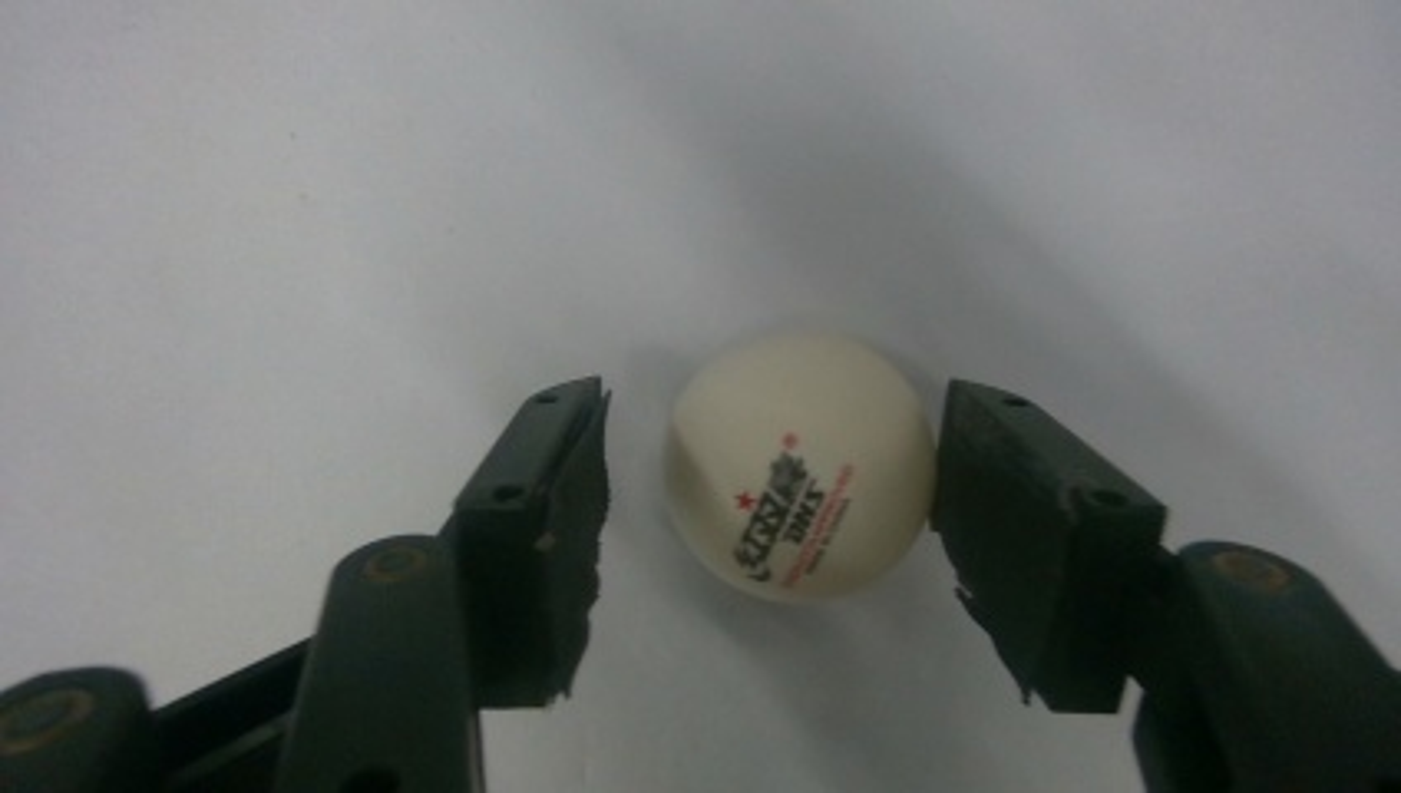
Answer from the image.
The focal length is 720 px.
Give me the width of the cream-white table tennis ball, please. [centimeters]
3.5
Find the depth of the cream-white table tennis ball. [centimeters]
8.7
